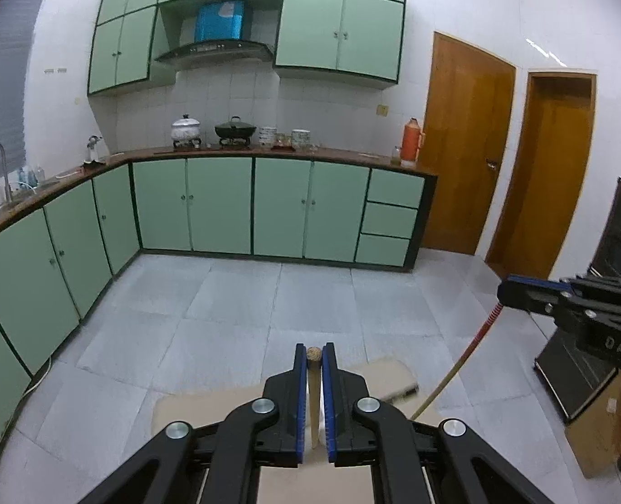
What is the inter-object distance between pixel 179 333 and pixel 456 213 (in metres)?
2.44

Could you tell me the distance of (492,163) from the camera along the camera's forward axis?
210.1cm

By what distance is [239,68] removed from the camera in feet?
5.96

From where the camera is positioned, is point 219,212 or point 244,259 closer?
point 219,212

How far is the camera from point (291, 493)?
32.7 cm

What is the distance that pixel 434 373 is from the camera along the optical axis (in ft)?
3.90

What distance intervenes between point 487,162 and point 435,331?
5.595ft

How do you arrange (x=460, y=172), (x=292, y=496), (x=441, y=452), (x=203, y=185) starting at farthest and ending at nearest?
(x=460, y=172)
(x=203, y=185)
(x=292, y=496)
(x=441, y=452)

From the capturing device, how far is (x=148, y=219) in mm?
1836

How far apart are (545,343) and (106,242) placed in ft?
10.15

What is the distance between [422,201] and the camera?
177.1cm

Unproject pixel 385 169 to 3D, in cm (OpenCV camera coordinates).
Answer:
(47.2, -53.1, 168.1)

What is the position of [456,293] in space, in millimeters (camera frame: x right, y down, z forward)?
(1090, 290, 1865)

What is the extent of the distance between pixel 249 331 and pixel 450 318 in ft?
4.06

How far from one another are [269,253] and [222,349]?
0.88 metres

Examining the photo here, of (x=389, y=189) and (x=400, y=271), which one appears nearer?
(x=389, y=189)

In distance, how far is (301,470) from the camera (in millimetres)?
369

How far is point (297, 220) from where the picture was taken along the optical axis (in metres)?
1.85

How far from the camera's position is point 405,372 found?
594 mm

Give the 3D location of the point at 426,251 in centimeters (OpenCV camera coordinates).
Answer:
(108.3, -1.8, 245.9)

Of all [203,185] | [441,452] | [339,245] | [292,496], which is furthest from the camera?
[339,245]

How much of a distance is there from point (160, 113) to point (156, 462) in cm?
260.7

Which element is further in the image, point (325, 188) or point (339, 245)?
point (339, 245)
